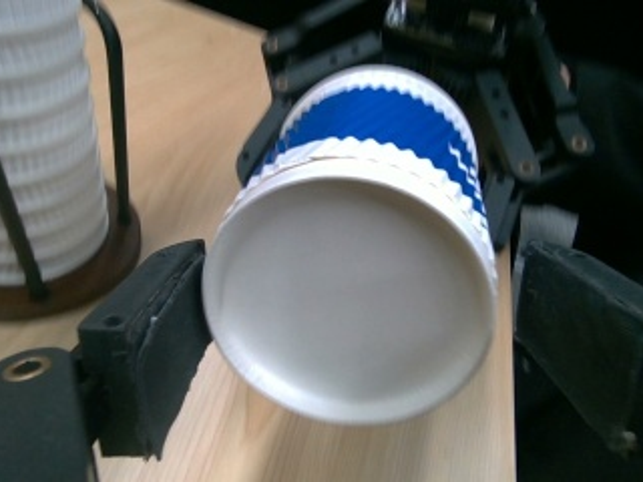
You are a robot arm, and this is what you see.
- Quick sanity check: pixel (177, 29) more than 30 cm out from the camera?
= Yep
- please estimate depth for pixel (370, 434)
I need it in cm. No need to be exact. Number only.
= 21
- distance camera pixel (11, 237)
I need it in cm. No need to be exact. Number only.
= 17
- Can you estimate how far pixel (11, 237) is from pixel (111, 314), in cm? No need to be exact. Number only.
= 14
